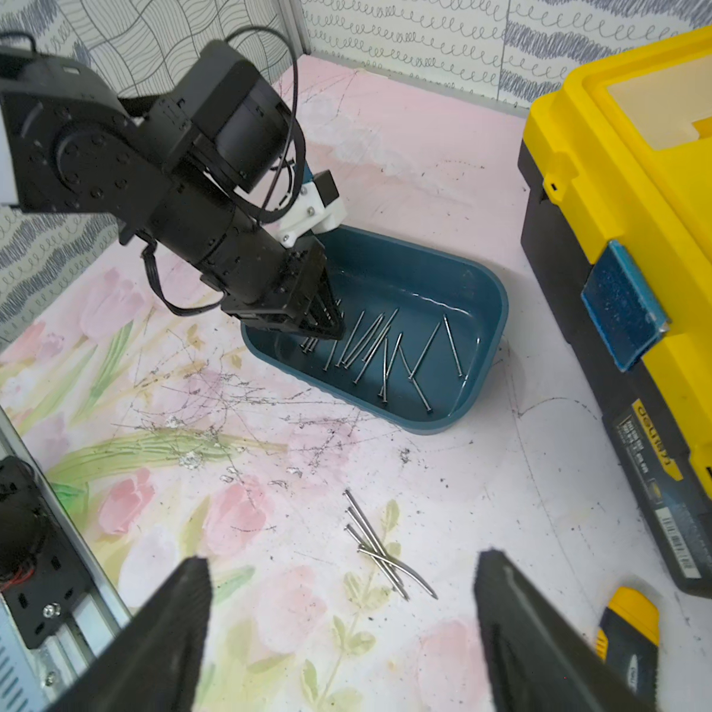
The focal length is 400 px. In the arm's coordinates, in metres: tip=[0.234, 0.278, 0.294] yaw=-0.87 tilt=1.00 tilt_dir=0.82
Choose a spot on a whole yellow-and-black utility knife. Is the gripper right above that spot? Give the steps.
Whole yellow-and-black utility knife: pixel (627, 641)
Where the gripper would land: (402, 589)
Offset right in the picture: about 0.153 m
Offset up in the picture: about -0.028 m
Picture right, in the arm's axes = (cos(yaw), sin(yaw)) = (cos(-0.87), sin(-0.87)) = (0.645, -0.764)
Picture up, in the arm's axes = (-sin(yaw), cos(yaw)) = (0.764, 0.645)
Move = offset right * picture right + offset up * picture up = 0.153 * (0.645, -0.764) + (-0.028) * (0.764, 0.645) = (0.077, -0.135) m
New position = tip + move = (0.234, 0.278) + (0.077, -0.135) = (0.311, 0.143) m
Length of the move = sqrt(0.077^2 + (-0.135)^2) = 0.155 m
Lined up (within 0.02 m)? 0.155 >= 0.02, so no
